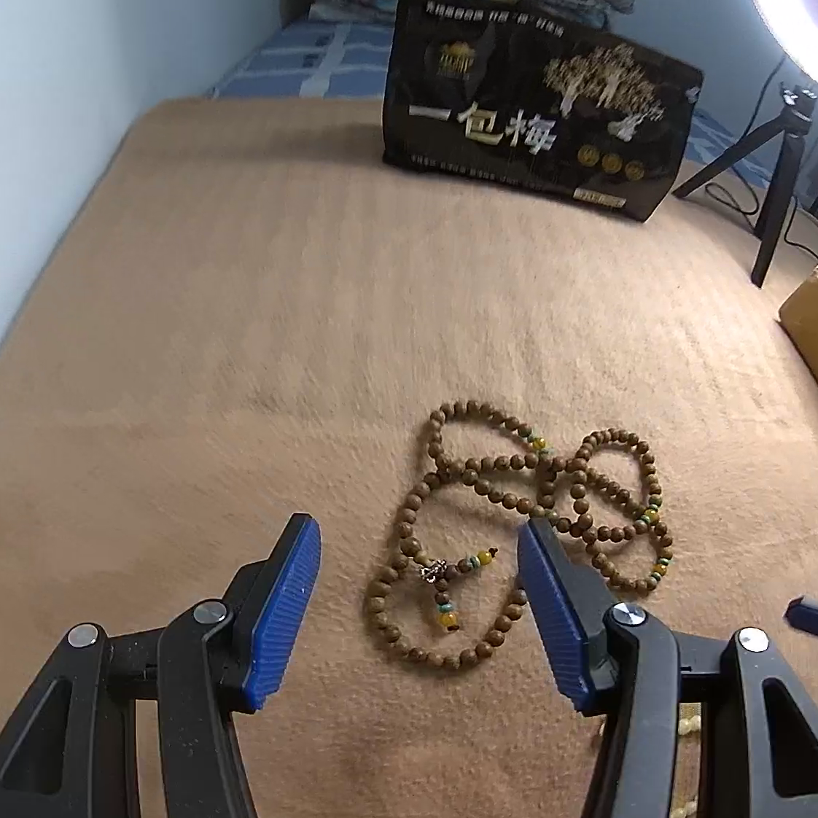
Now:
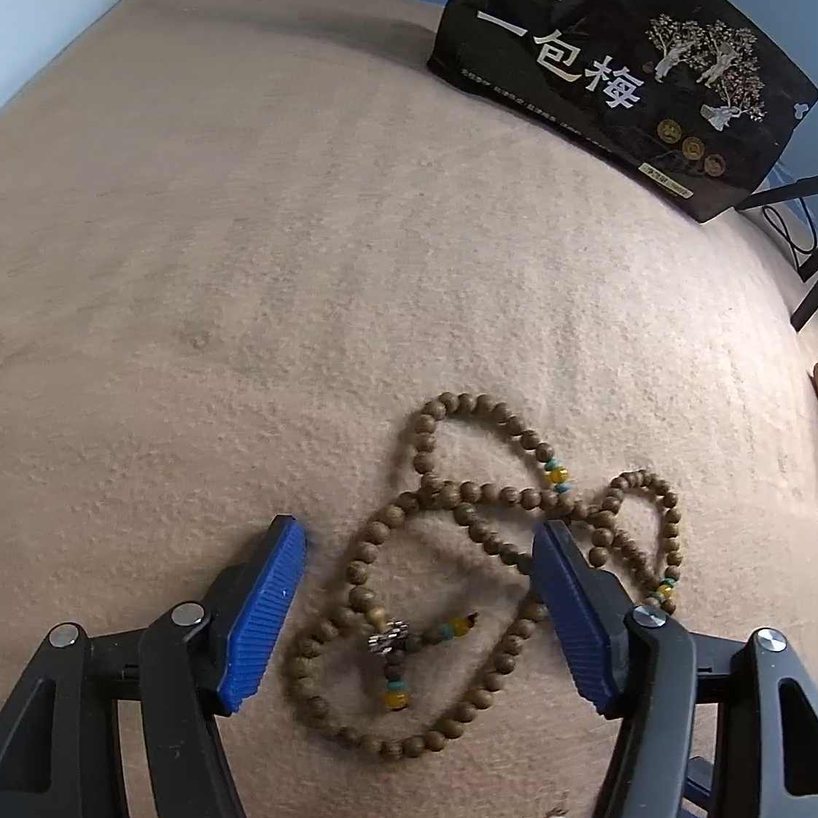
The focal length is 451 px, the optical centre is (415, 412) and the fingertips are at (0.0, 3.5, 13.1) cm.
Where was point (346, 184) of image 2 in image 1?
[344, 275]
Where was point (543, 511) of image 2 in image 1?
[530, 469]
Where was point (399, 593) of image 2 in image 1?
[437, 542]
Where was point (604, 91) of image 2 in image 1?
[525, 142]
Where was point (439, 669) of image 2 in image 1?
[478, 595]
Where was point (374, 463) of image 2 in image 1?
[403, 458]
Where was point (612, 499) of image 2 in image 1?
[583, 449]
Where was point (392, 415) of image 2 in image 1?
[410, 426]
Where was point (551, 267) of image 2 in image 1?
[509, 298]
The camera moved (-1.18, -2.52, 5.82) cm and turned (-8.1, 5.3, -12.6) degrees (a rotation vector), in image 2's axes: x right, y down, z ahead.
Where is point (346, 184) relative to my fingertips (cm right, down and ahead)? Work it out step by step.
In image 1: (344, 275)
Lens distortion: too large to triangulate
Depth ≈ 16.2 cm
Right of the camera ≈ -2.8 cm
Down from the camera ≈ -9.1 cm
Offset = (right, down, depth) − fingertips = (-2.8, -9.1, 16.2) − (0.0, 3.5, 13.1) = (-2.8, -12.6, 3.1) cm
Between the fingers? no
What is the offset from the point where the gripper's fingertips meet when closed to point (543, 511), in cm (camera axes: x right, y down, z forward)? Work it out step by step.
In image 1: (530, 469)
Lens distortion: small
Without the rotation = (530, 469) rotated by (8.1, -5.3, 12.6) degrees = (478, 423)
Shift in y = 423 − 511 = -88 px
Pixels from centre = 423 − 412 = 11 px
Depth = (focal length × move down − pixels from centre × move ahead) / shift = (451 × (-2.52) − 11 × 5.82) / (-88) = (-1136.52 − 64.02) / (-88) = -1200.54 / (-88) = 13.6 cm
Right of the camera ≈ 4.0 cm
Down from the camera ≈ 3.1 cm
Offset = (right, down, depth) − fingertips = (4.0, 3.1, 13.6) − (0.0, 3.5, 13.1) = (4.0, -0.4, 0.5) cm
Between the fingers? maybe
